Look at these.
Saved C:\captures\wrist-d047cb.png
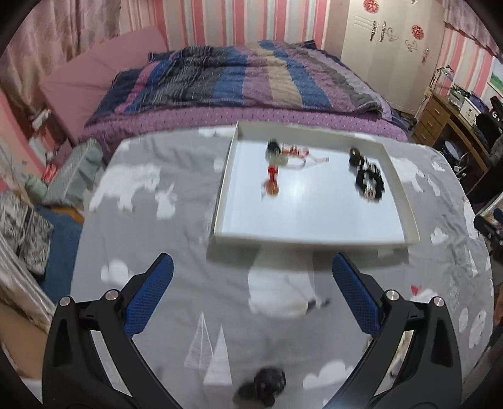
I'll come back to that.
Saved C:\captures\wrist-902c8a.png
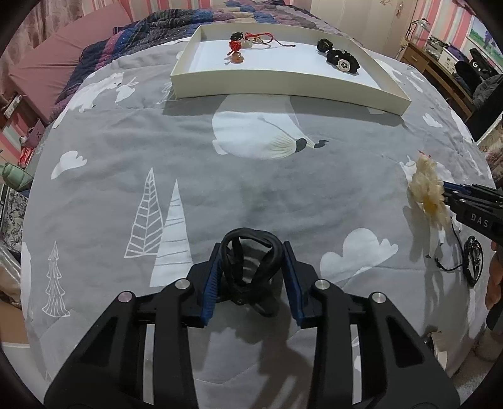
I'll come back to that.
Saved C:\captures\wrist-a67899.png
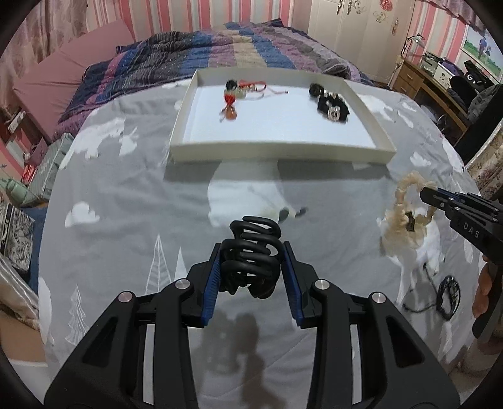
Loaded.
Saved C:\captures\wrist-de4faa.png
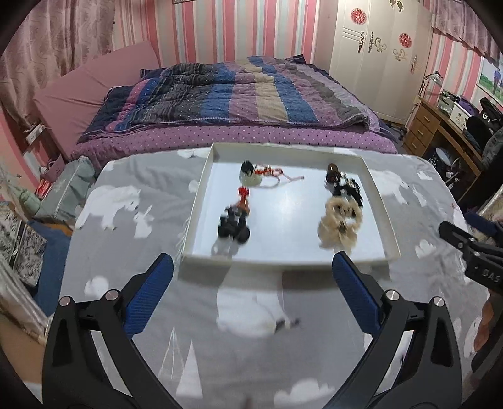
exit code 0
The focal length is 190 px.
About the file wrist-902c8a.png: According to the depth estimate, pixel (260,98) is 20.0 cm from the camera.
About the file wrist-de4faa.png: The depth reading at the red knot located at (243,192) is 31.4 cm.
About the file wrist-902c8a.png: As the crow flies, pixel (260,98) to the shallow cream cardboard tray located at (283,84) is 3.1 cm.
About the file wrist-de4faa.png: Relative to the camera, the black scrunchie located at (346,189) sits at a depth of 34.6 cm.
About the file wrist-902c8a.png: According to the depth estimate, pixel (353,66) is 24.5 cm from the camera.
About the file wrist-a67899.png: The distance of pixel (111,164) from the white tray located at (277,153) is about 24.6 cm.
